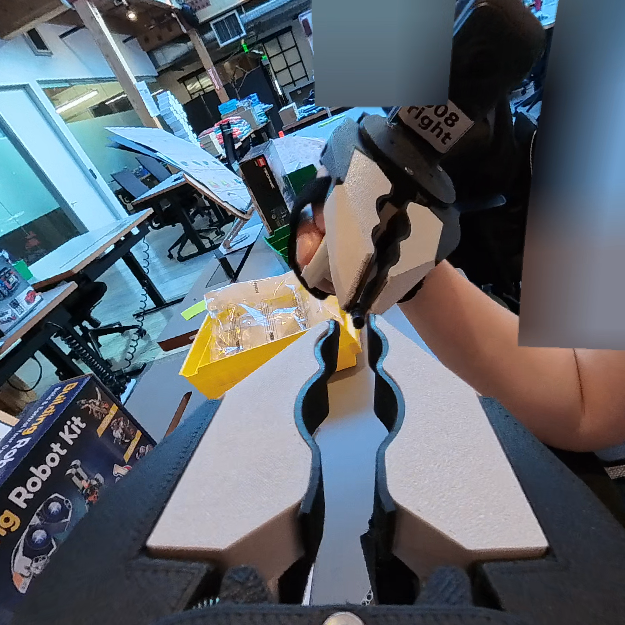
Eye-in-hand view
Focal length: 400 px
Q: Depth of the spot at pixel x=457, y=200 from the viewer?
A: ~44.7 inches
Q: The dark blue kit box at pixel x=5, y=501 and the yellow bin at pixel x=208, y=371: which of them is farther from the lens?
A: the yellow bin
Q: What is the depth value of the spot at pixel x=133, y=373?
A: ~109.2 inches
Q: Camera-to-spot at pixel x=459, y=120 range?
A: ~9.6 inches
